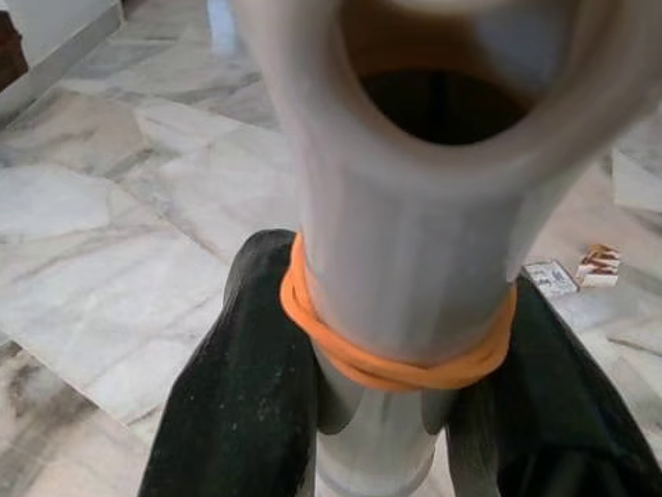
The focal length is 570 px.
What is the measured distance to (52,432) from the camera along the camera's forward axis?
2.900 ft

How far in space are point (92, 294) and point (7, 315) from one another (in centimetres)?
15.0

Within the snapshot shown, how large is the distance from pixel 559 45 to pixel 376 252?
3.0 centimetres

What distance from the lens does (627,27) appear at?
0.053m

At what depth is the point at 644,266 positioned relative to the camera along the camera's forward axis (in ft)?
3.802

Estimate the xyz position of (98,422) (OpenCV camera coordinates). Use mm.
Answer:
(-363, 270, 895)

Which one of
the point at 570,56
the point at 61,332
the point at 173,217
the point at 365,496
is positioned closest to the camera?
the point at 570,56

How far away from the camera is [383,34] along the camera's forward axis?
0.064 m

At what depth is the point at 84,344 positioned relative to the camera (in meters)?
1.002

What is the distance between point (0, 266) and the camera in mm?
1146

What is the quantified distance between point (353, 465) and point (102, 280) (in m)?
1.121

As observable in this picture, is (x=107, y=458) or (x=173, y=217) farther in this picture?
(x=173, y=217)

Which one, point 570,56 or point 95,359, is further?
point 95,359

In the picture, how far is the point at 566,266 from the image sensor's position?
1154 mm

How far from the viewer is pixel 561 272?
3.584 ft

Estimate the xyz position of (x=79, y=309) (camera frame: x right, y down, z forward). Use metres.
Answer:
(-0.468, 0.113, 1.061)

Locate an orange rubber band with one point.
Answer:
(395, 371)

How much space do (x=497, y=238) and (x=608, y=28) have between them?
24 mm
